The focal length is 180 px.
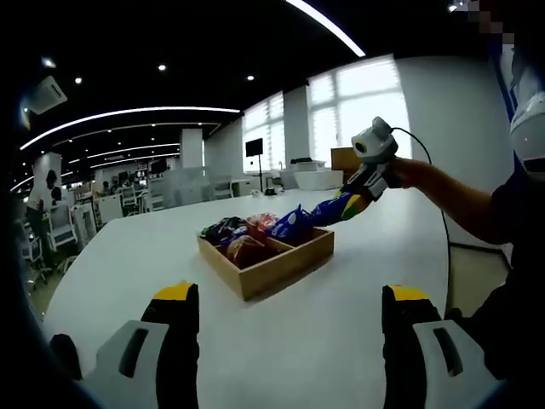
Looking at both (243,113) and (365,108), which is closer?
(365,108)

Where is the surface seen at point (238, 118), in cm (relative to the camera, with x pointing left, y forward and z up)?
(144.9, 475.4, 255.4)

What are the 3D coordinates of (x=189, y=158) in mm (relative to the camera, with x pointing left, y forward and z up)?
(3157, 5062, 1487)

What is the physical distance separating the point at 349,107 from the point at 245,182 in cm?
246.0

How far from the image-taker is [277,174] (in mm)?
3438

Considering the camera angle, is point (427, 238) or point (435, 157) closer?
point (427, 238)

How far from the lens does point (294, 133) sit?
330.5cm

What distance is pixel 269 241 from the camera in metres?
0.318

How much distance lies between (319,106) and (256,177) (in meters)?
2.202

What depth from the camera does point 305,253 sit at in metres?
0.287

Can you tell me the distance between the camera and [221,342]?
13.8 centimetres

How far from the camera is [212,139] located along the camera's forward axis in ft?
20.239

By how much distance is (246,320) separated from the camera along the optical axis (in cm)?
17.7

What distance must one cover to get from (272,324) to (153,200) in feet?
10.125

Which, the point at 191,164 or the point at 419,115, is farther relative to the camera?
the point at 191,164

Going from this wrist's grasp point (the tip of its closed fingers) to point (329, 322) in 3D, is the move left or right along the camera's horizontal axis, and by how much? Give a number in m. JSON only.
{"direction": "right", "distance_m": 0.051}

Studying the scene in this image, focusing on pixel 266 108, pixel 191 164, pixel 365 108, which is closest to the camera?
pixel 365 108

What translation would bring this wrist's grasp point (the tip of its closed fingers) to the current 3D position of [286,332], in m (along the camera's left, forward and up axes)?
(-0.002, 0.034, -0.089)

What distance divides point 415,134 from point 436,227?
82.42 inches

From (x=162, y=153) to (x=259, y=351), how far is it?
715.1cm

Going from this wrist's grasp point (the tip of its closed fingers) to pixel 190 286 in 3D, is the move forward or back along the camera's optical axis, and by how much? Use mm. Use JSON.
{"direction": "back", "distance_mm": 35}

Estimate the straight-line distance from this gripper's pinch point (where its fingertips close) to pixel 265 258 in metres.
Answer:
0.154

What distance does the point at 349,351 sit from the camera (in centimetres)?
12.3

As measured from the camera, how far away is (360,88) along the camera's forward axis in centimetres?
218.7

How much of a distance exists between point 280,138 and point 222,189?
1.643 meters

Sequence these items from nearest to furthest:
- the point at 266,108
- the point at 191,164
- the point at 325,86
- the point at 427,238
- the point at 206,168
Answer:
the point at 427,238 < the point at 206,168 < the point at 325,86 < the point at 266,108 < the point at 191,164

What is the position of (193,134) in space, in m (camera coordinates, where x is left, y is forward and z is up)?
(3.090, 5.037, 2.342)
